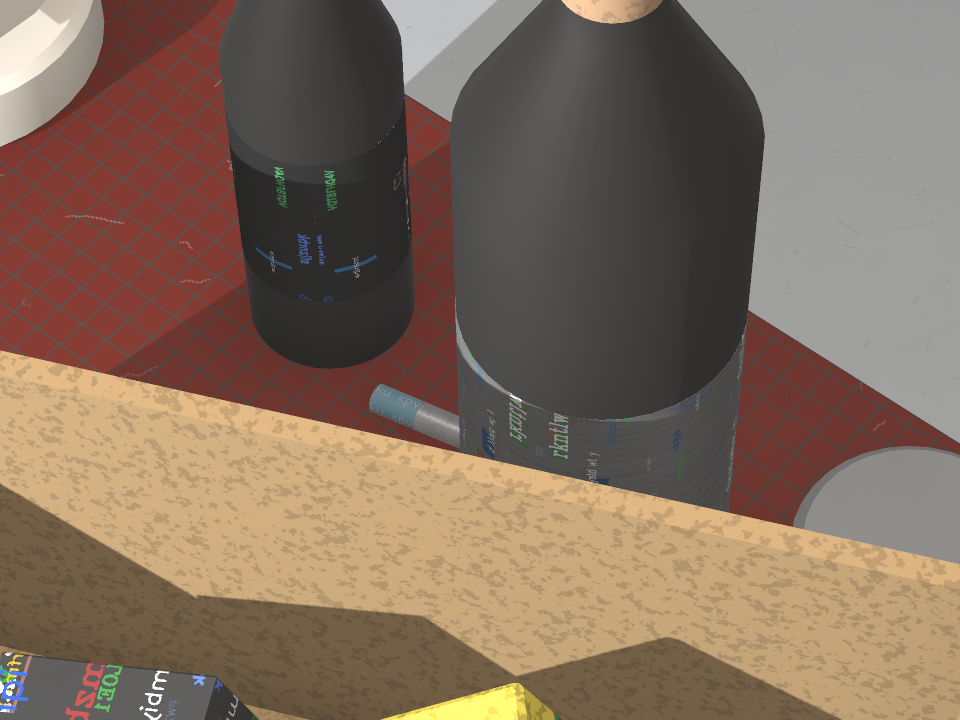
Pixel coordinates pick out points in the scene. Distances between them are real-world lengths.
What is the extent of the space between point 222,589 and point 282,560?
0.034 metres

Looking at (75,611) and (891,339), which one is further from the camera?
(891,339)

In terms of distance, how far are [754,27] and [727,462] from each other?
114.1 centimetres

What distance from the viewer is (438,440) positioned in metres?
1.072

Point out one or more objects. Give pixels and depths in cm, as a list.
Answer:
- battery [416,414]: 106.7 cm

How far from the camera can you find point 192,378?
3.573ft

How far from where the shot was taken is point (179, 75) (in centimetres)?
117.2

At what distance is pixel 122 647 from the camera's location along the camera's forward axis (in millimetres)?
1000

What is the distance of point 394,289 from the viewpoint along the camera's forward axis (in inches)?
42.22

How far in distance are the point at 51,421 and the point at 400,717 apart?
13.5 cm

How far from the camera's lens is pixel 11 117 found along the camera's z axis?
113.9 cm

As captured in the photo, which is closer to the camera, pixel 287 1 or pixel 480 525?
pixel 480 525

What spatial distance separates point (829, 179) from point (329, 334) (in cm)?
95.8

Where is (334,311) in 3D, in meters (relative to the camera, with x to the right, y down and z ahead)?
(-0.051, -0.017, 1.063)

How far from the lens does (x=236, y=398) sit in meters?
1.084

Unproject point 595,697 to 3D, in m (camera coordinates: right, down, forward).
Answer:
(0.036, 0.104, 0.940)

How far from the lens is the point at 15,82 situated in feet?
3.702

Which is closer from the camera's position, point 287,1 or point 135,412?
point 135,412
